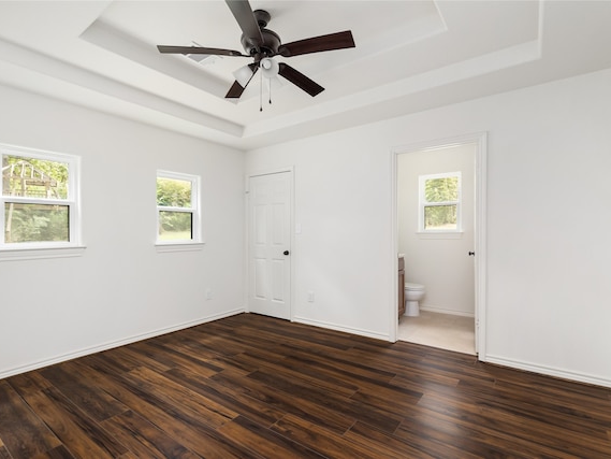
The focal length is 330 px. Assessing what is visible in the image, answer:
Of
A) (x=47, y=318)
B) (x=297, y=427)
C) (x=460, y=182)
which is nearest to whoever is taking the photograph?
(x=297, y=427)

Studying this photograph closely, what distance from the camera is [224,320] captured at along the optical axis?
4.64m

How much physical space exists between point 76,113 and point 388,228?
3452mm

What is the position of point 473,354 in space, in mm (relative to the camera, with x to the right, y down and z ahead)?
(1679, 1246, 3245)

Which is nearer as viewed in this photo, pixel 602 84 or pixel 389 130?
pixel 602 84

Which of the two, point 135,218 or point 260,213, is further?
point 260,213

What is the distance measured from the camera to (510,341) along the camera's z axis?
296cm

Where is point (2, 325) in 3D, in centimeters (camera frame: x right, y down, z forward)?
(-261, 82, 286)

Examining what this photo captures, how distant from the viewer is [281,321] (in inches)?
179

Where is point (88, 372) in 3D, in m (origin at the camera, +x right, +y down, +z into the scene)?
(-1.94, 1.28, 2.96)

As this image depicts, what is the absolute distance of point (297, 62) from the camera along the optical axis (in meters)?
2.95

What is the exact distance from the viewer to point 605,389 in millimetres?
2510

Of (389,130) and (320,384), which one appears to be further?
(389,130)

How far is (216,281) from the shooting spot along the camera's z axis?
469 centimetres

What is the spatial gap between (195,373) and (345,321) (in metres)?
1.86

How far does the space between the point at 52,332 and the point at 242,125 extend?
122 inches

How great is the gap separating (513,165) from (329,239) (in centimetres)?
215

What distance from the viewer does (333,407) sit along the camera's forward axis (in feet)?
7.58

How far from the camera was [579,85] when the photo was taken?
105 inches

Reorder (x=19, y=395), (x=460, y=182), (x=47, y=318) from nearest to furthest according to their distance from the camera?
(x=19, y=395) → (x=47, y=318) → (x=460, y=182)

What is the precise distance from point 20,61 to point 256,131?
2.34m

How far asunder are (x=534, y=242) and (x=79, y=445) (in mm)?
3664

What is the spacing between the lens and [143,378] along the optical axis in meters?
2.82
